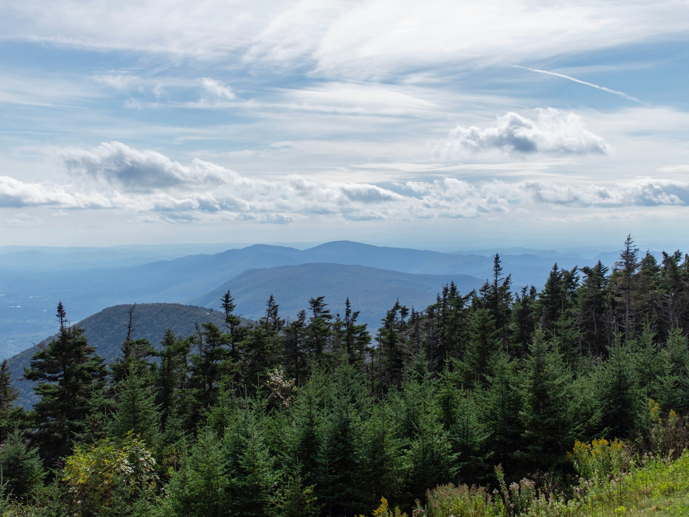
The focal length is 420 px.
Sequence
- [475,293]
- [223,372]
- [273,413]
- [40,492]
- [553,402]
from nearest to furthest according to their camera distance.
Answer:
[553,402], [40,492], [273,413], [223,372], [475,293]

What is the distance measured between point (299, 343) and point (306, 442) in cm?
2983

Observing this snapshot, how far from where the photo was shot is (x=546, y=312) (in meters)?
49.8

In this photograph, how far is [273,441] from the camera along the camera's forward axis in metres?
22.1

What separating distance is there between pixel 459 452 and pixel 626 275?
119ft

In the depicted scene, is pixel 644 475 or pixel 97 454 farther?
pixel 97 454

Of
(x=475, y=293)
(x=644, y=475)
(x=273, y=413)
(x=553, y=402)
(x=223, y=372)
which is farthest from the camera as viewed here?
(x=475, y=293)

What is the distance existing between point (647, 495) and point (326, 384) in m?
21.2

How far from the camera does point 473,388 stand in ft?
113

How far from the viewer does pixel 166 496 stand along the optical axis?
20.0 metres

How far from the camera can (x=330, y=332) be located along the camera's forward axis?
164ft

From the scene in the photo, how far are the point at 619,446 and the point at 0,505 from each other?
2587 cm

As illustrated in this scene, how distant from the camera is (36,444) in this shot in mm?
36303

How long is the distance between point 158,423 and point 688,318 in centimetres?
6277

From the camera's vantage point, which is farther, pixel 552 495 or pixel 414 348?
pixel 414 348

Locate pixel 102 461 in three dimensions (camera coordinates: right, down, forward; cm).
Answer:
(-1043, 877, 1804)

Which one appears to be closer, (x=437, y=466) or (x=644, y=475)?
(x=644, y=475)

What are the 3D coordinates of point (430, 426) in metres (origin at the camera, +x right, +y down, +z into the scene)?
(3.96, 7.78, 19.22)

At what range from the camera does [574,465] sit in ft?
51.5

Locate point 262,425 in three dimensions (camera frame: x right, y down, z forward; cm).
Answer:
(-437, 887, 2211)

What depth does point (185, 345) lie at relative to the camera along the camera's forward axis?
43.4m

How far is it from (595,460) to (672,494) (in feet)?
9.58

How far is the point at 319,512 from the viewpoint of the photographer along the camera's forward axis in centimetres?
1734
